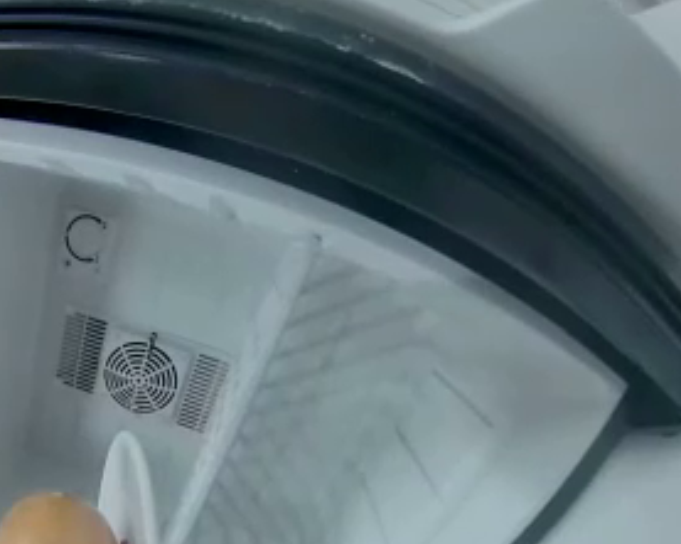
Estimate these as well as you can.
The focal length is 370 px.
Operator: What depth does the camera see the surface at <232, 254> at?
Robot: It's roughly 341 millimeters from the lens.
Operator: How far is the surface at <365, 473> from me, looking through this camera?
Robot: 360 millimeters or so.
Operator: ok so the surface at <47, 323> and the surface at <340, 180>, which one is further away from the camera in this shot
Robot: It would be the surface at <47, 323>.
